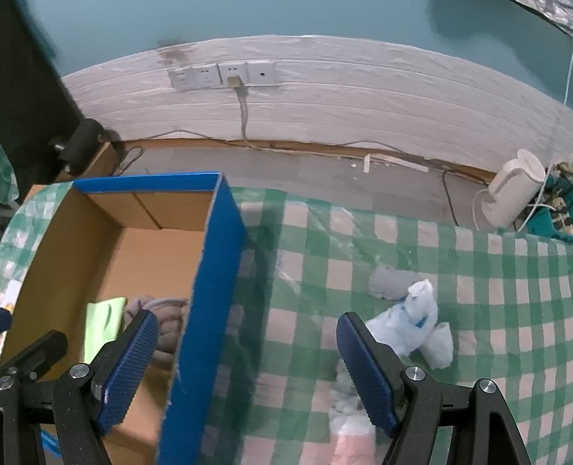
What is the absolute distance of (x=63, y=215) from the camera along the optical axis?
27.8 cm

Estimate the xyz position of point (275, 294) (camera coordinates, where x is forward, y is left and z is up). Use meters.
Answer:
(0.300, 0.012, -0.067)

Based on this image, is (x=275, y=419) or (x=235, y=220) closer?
(x=275, y=419)

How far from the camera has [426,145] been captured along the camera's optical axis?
81.4 centimetres

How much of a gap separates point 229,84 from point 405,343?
795 mm

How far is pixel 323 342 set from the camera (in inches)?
11.14

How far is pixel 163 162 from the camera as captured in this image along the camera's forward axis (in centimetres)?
96.8

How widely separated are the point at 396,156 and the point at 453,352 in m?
0.748

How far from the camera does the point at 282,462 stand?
212 mm

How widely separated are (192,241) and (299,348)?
0.194 metres

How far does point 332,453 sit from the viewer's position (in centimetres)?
19.7

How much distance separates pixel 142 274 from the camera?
335 millimetres

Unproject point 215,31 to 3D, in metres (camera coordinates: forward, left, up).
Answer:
(0.599, 0.166, 0.546)

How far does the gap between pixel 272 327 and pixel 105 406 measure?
0.235 m

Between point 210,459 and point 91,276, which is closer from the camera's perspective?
point 210,459

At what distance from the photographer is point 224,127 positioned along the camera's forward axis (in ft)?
2.980

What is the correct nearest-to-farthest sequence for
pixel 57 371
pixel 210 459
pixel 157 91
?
pixel 210 459 → pixel 57 371 → pixel 157 91

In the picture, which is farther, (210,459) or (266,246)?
(266,246)

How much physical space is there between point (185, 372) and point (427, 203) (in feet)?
2.787

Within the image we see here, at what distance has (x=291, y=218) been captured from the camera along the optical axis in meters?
0.346

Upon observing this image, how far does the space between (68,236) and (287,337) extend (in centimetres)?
30.5

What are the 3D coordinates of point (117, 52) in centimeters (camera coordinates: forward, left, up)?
(64.3, 51.1, 59.4)

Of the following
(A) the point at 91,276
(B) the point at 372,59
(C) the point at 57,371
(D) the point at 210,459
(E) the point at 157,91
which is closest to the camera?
(D) the point at 210,459
